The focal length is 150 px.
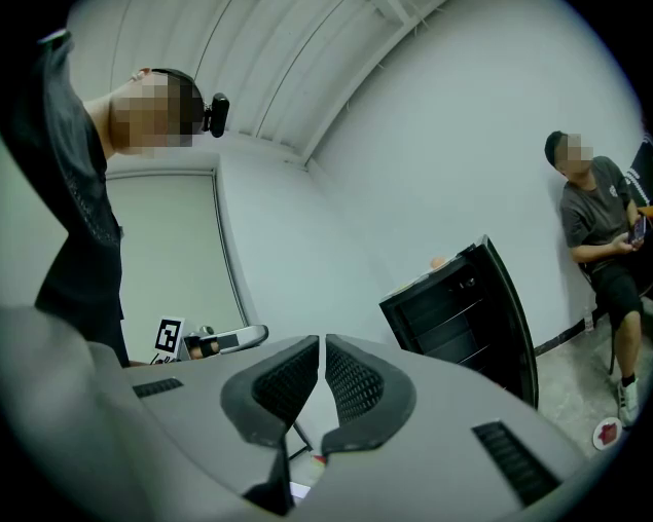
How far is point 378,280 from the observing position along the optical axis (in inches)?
51.35

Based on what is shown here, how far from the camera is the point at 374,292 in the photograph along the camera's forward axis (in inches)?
47.30

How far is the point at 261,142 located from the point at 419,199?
62.88 inches

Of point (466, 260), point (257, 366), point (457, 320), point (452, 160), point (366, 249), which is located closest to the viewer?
point (257, 366)

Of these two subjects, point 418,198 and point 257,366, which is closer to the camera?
point 257,366

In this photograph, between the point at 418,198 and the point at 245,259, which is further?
the point at 418,198

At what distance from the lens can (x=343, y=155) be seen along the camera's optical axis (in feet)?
4.54

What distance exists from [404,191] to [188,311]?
159.3 cm

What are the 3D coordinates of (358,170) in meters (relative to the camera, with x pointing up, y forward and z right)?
(0.849, 1.310, 0.297)

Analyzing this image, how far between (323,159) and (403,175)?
3.078 ft

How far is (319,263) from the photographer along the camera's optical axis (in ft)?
3.35

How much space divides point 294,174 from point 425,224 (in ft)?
4.42

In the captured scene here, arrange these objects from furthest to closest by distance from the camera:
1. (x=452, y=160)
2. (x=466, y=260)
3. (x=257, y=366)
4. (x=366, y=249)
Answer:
(x=366, y=249) → (x=452, y=160) → (x=466, y=260) → (x=257, y=366)

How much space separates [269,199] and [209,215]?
1.497ft

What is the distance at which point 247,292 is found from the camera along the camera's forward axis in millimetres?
686

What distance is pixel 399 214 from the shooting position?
113.4 centimetres

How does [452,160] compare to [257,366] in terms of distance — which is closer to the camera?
[257,366]

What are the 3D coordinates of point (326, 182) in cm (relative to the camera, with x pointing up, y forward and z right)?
(84.6, 156.0, 0.0)

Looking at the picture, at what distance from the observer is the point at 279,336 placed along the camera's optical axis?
0.63 metres

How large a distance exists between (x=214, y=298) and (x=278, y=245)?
18.54 inches

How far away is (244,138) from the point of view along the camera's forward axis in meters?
1.18

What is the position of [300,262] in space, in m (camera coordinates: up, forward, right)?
(-0.010, 0.937, -0.157)

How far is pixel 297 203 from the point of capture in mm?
1243
